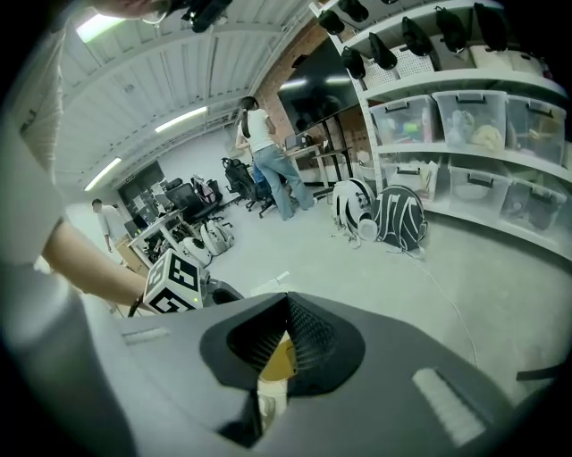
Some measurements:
* **further back: the point at (x=279, y=133) or the point at (x=323, y=207):** the point at (x=279, y=133)
* **distant one of the point at (x=176, y=145), the point at (x=296, y=119):** the point at (x=176, y=145)
* **distance from the point at (x=179, y=274) to the point at (x=279, y=133):** 3.11 metres
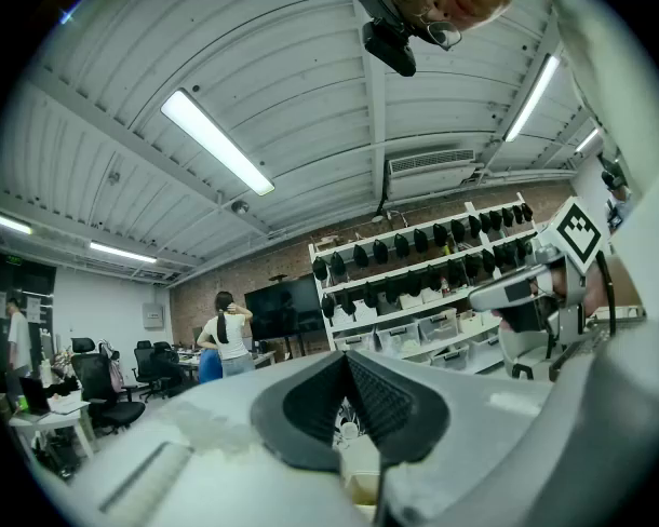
* **further back: the point at (x=473, y=257) or the point at (x=388, y=208):** the point at (x=388, y=208)
* **distant one of the point at (x=458, y=366), the point at (x=413, y=198):** the point at (x=413, y=198)
* **distance from the point at (x=458, y=366) to the point at (x=445, y=152):** 2.39 metres
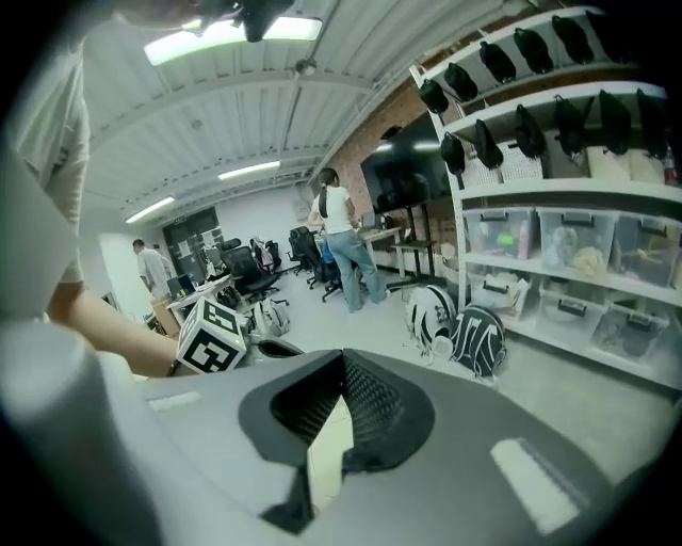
* **further back: the point at (x=325, y=275) or the point at (x=408, y=206):** the point at (x=325, y=275)
* **distant one of the point at (x=227, y=217), the point at (x=399, y=127):** the point at (x=227, y=217)
* **distance from the point at (x=325, y=275) to the point at (x=246, y=249):** 1.36 metres
